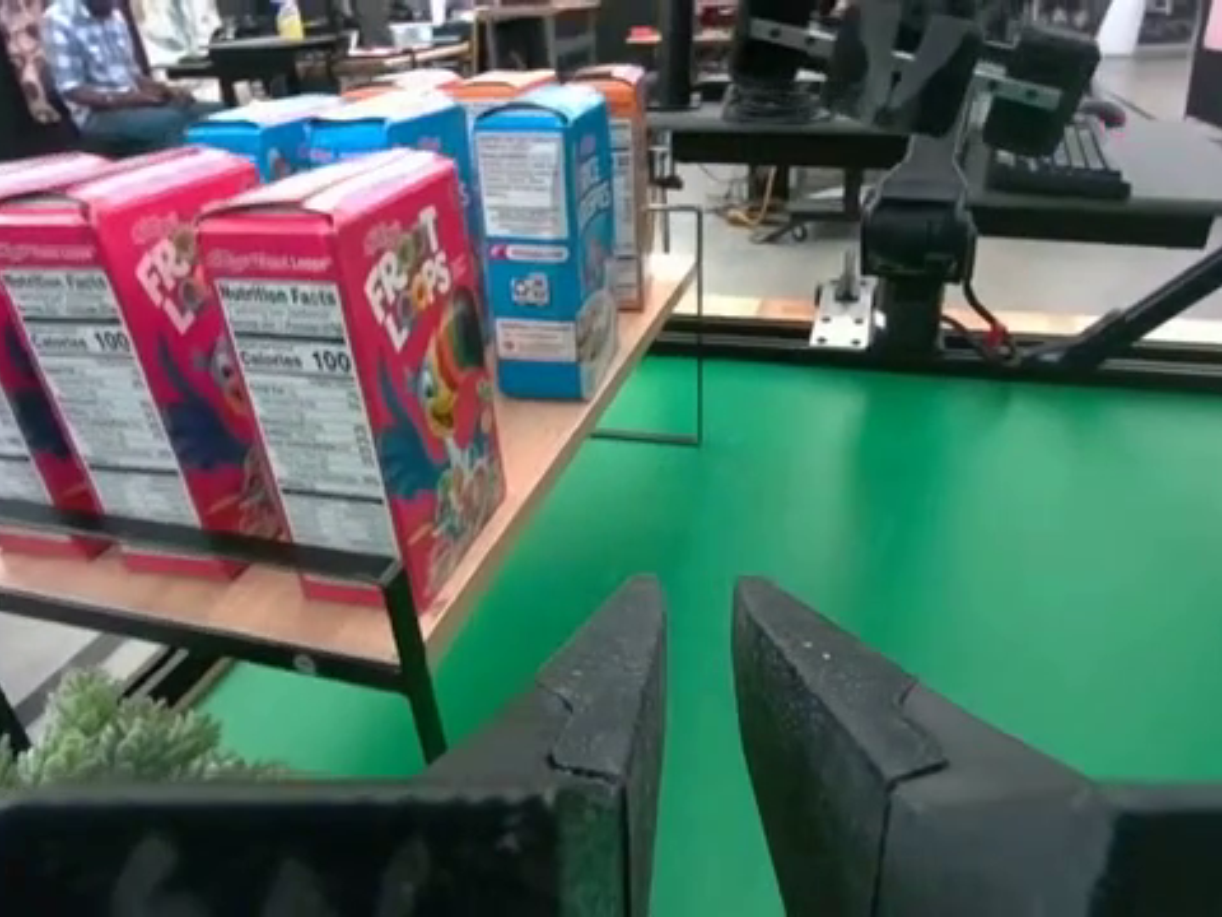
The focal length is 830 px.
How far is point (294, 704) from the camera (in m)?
0.42
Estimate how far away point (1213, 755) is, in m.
0.37
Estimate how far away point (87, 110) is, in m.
3.93
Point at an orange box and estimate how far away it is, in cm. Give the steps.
Location: (630, 154)
Opposite edges: (606, 67), (626, 308)
Apparent span = sqrt((626 - 606)**2 + (308 - 67)**2) = 242 px
Physical span ~ 12.5 cm
Distance = focal length * physical span / apparent span = 830 * 12.5 / 242 = 42.9 cm
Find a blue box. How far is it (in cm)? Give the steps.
Location: (540, 136)
Opposite edges: (538, 90), (563, 397)
Apparent span = sqrt((563 - 538)**2 + (397 - 90)**2) = 308 px
Physical span ~ 12.6 cm
Distance = focal length * physical span / apparent span = 830 * 12.6 / 308 = 34.0 cm
